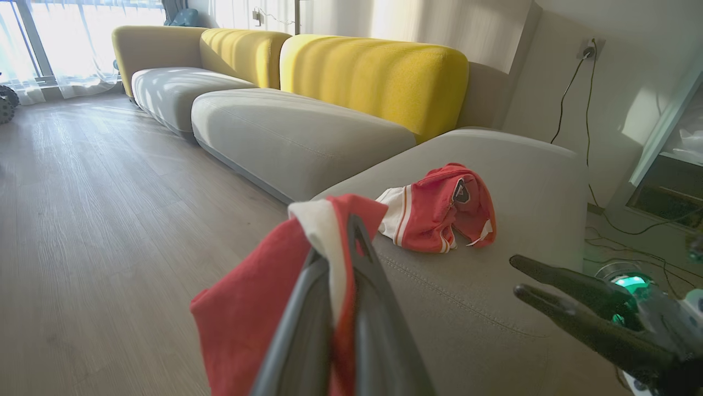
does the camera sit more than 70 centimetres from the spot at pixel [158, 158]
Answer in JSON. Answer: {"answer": true}
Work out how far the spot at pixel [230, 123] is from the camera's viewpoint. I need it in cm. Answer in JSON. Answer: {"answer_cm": 122}
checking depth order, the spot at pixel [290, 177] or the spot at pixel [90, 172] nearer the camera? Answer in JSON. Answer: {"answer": "spot at pixel [290, 177]"}
